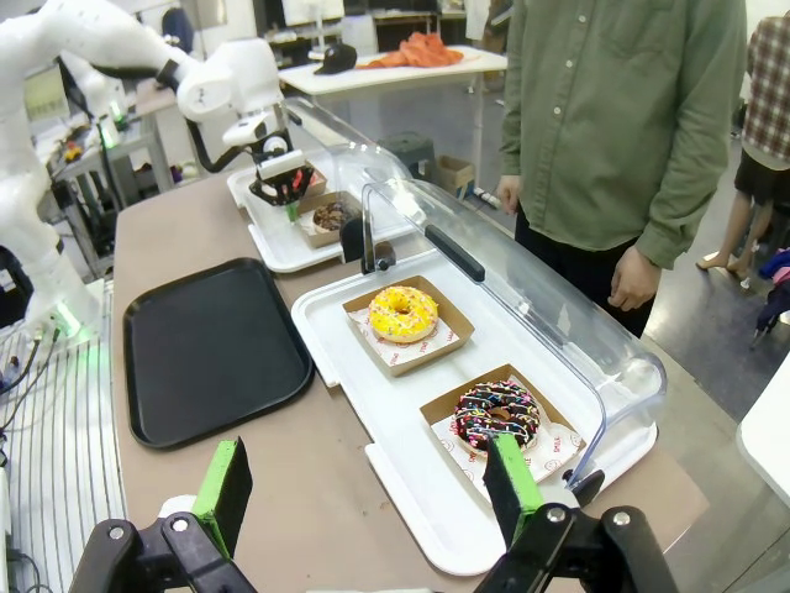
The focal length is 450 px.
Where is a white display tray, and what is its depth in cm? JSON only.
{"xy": [448, 518], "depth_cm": 41.4}
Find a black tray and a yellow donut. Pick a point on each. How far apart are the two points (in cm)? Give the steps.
Black tray: at (215, 352), depth ≈ 61.0 cm
Yellow donut: at (404, 314), depth ≈ 61.4 cm
Difference in the image plane ≈ 27.9 cm
Depth difference = 61.4 − 61.0 = 0.4 cm
Straight-line distance = √(difference in the image plane² + depth difference²) = √(27.9² + 0.4²) = 27.9 cm
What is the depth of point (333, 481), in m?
0.460
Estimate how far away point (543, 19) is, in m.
0.568
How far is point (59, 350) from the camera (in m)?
0.795
